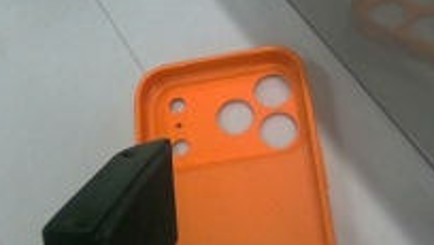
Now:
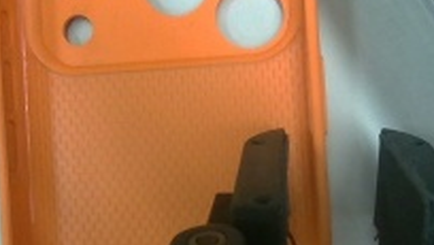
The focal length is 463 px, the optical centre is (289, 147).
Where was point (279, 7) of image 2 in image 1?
[294, 124]
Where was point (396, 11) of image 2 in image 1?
[362, 120]
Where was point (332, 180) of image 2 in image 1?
[335, 220]
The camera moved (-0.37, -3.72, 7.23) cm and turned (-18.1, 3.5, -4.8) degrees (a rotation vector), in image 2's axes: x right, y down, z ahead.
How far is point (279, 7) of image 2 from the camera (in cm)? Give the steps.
Match in image 1: (294, 124)
Lens distortion: small
With the camera's turn undone = (294, 124) rotated by (18.1, -3.5, 4.8) degrees = (273, -31)
Parallax in y = -31 − 7 = -38 px
Pixels from centre = -31 − 147 = -178 px
Depth = (focal length × move down − pixels from centre × move ahead) ÷ parallax = (463 × (-3.72) − (-178) × 7.23) ÷ (-38) = (-1722.36 − (-1286.94)) ÷ (-38) = -435.42 ÷ (-38) = 11.5 cm
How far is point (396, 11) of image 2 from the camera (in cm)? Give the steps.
Match in image 1: (362, 120)
Lens distortion: small
With the camera's turn undone = (362, 120) rotated by (18.1, -3.5, 4.8) degrees = (346, -28)
Parallax in x = 346 − 396 = -50 px
Pixels from centre = 346 − 289 = 57 px
Depth = (focal length × move right − pixels from centre × move ahead) ÷ parallax = (463 × (-0.37) − 57 × 7.23) ÷ (-50) = (-171.31 − 412.11) ÷ (-50) = -583.42 ÷ (-50) = 11.7 cm
